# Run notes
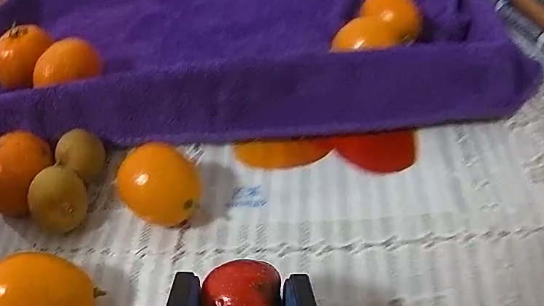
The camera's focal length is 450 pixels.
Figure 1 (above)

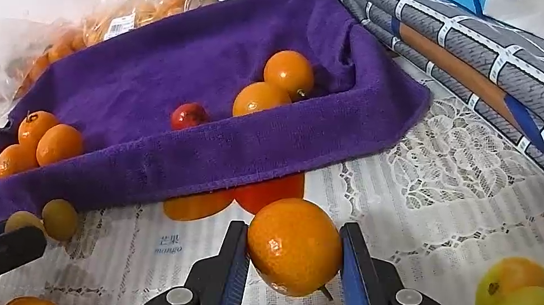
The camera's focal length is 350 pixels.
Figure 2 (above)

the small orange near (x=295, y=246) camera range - 10.1 cm.
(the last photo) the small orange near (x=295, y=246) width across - 2.9 cm.
